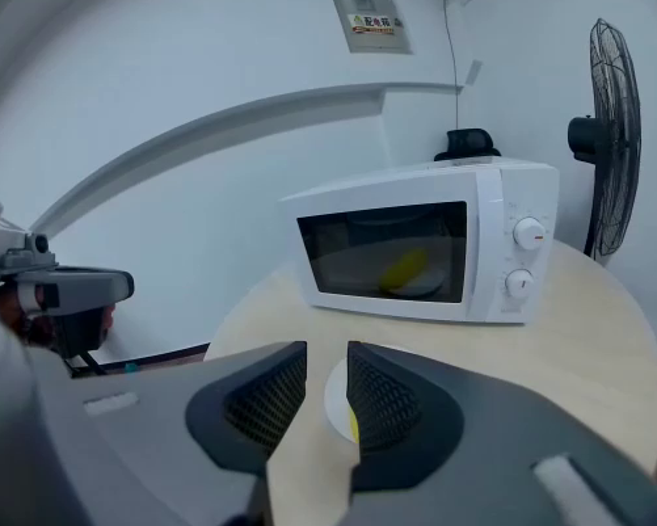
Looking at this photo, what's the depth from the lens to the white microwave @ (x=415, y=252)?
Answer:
roughly 11.2 in
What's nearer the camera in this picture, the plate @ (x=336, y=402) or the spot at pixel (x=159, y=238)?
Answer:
the plate @ (x=336, y=402)
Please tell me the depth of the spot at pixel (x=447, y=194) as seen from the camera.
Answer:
roughly 8.6 in
